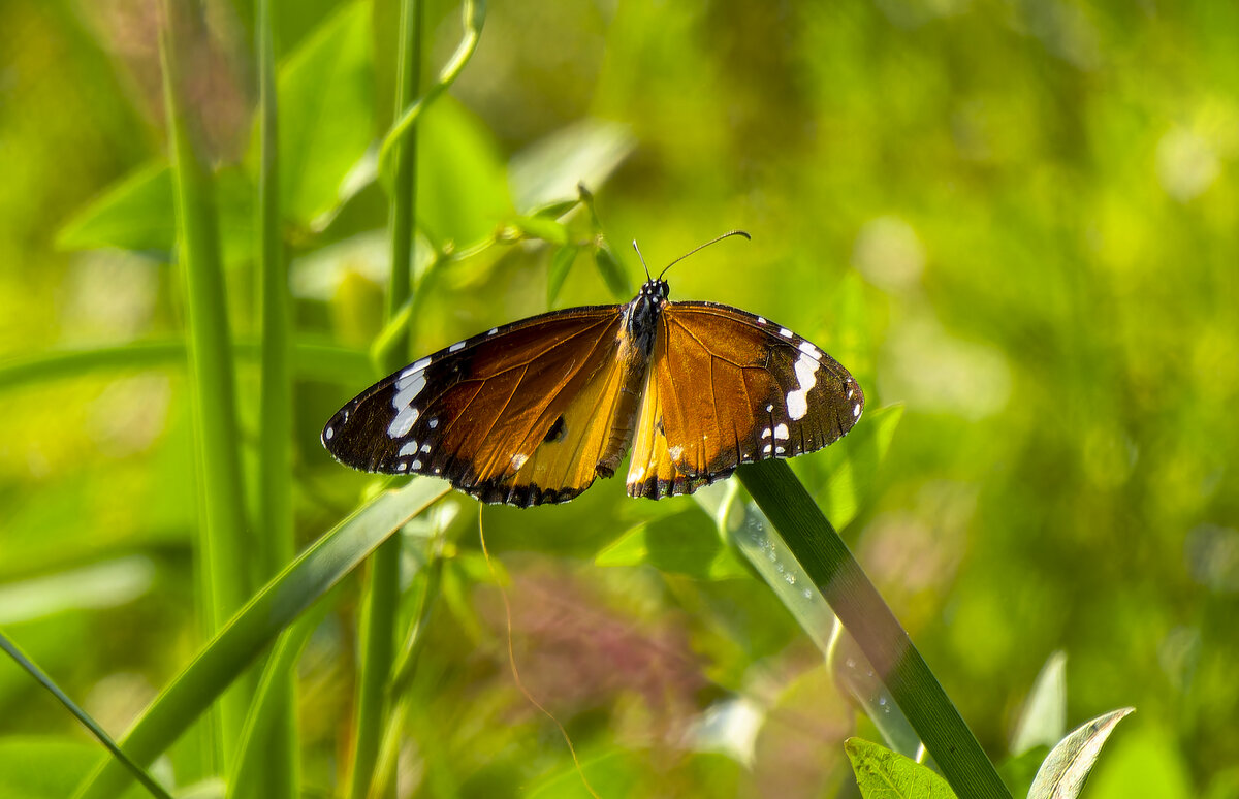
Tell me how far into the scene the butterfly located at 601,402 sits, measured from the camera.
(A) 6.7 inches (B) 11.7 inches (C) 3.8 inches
A
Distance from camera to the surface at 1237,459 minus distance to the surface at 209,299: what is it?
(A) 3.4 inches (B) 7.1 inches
A
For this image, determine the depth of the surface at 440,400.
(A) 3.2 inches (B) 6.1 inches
B
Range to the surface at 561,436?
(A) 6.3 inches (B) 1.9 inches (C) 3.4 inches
A
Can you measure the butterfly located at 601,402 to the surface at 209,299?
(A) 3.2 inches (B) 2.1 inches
B
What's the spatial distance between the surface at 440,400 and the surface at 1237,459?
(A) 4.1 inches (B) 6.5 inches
B
